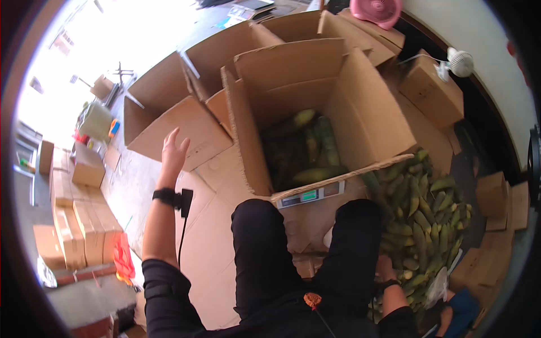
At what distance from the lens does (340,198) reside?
2.735 feet

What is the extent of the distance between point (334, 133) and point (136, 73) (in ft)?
7.002

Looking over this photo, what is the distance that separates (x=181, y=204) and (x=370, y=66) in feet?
1.851

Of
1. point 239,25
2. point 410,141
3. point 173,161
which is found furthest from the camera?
point 239,25

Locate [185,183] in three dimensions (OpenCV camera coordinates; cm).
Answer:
(-53.7, 8.6, 89.7)

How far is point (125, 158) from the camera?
102.8 centimetres

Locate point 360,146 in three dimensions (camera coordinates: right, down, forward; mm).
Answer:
(271, -74, 529)

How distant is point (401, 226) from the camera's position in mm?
726

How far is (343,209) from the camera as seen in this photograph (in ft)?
1.482

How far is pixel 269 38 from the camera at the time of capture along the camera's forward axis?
48.9 centimetres

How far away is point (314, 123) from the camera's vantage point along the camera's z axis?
0.717 m

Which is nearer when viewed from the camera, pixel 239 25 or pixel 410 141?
pixel 410 141

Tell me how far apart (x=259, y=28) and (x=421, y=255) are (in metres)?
1.356

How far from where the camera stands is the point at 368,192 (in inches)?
33.08

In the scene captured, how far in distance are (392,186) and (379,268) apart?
20.50 inches

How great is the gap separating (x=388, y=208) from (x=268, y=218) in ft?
2.305

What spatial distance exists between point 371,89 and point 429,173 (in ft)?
2.982

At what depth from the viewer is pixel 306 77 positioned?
0.488 m

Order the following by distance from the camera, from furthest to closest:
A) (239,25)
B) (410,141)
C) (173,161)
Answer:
(239,25) > (173,161) > (410,141)

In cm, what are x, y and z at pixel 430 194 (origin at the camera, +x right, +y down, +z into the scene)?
(91.3, 15.4, 74.1)

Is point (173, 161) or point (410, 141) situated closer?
point (410, 141)

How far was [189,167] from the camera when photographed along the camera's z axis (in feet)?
3.035
